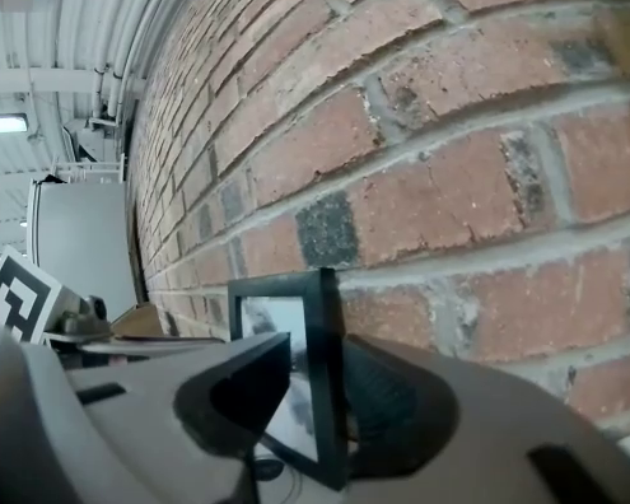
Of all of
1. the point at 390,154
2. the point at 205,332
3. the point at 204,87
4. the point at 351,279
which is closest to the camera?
the point at 390,154

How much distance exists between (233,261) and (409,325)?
0.538ft

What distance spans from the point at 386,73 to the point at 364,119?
0.029m

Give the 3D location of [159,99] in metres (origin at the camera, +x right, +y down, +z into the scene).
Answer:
(-0.504, -0.482, 0.409)

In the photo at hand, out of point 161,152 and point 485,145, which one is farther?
point 161,152

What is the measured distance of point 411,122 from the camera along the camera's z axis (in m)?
0.074

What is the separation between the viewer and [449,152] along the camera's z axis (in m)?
0.067

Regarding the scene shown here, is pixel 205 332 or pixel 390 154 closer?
pixel 390 154

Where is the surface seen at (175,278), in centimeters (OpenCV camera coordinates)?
(-29.8, 5.8, 35.7)

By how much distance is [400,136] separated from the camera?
7.9cm

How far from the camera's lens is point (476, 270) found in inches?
2.69

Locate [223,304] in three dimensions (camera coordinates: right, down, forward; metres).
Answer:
(-0.111, 0.065, 0.217)

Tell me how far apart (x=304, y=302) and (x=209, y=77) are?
0.319m

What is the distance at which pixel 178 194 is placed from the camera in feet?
0.915

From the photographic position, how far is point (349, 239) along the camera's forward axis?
0.344 ft

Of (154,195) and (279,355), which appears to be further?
(154,195)

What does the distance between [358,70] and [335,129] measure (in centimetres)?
3.8

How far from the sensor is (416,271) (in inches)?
3.34

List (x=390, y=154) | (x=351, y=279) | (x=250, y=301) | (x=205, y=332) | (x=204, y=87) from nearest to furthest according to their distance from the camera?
(x=390, y=154), (x=351, y=279), (x=250, y=301), (x=204, y=87), (x=205, y=332)

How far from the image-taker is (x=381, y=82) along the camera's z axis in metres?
0.077

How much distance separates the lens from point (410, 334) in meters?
0.090

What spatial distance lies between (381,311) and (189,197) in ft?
0.950

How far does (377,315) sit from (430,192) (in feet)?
0.224
